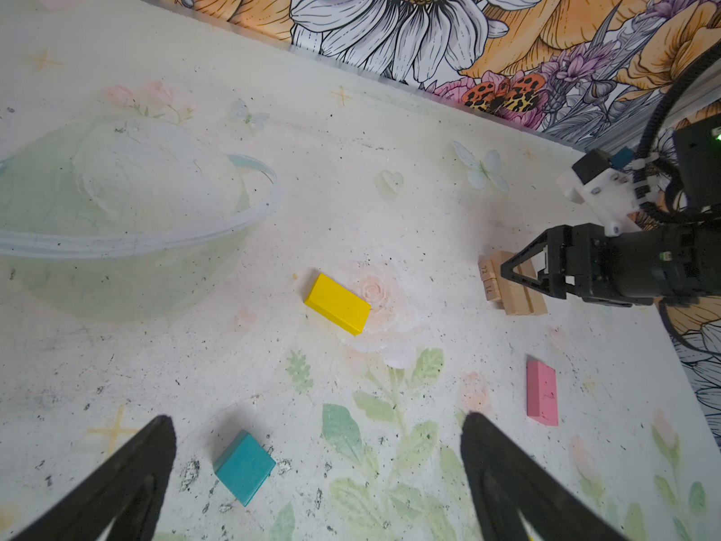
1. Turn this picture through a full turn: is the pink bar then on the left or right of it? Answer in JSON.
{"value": "right"}
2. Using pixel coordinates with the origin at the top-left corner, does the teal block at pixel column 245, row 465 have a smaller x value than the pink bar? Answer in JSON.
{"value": "yes"}
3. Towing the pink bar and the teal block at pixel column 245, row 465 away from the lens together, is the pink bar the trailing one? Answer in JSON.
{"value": "no"}
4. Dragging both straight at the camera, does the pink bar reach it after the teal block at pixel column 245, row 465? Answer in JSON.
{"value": "yes"}
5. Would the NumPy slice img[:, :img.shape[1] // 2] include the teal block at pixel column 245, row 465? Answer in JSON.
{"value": "yes"}
